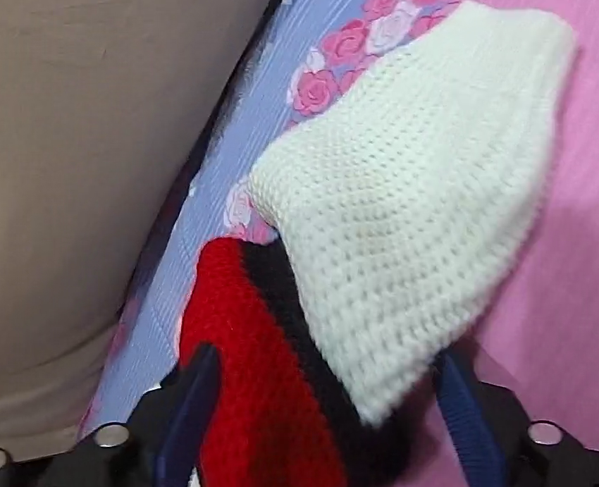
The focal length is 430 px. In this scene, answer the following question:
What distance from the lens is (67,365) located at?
54.9cm

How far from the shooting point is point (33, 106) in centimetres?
32.3

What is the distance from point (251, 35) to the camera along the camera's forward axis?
1.274ft

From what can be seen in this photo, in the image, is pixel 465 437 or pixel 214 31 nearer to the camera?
pixel 465 437

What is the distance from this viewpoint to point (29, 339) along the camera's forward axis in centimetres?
45.3

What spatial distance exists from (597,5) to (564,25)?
0.018 meters

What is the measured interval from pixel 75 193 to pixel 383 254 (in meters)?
0.370

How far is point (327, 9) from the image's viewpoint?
11.94 inches

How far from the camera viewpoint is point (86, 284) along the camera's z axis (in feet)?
1.539

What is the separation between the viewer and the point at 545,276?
109mm

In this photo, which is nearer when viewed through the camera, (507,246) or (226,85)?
(507,246)

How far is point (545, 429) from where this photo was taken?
0.071 meters

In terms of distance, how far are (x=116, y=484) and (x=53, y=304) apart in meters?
0.457

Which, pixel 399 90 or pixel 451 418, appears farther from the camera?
pixel 399 90

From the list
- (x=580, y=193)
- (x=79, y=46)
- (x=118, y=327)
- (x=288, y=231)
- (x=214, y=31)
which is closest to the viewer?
(x=580, y=193)

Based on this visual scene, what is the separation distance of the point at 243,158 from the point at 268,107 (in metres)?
0.045

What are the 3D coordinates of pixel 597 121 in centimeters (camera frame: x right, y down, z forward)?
(8.9, -3.7, 10.6)

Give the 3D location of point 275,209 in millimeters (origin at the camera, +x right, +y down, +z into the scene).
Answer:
(-8, -11, 148)

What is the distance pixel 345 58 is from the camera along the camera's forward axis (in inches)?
10.14

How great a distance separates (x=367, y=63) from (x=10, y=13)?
0.297 metres

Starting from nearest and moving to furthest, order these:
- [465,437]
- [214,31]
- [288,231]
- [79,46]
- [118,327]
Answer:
[465,437] < [288,231] < [79,46] < [214,31] < [118,327]

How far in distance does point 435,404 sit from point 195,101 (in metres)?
0.367

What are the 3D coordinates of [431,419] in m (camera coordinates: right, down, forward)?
(0.041, 0.055, 0.125)
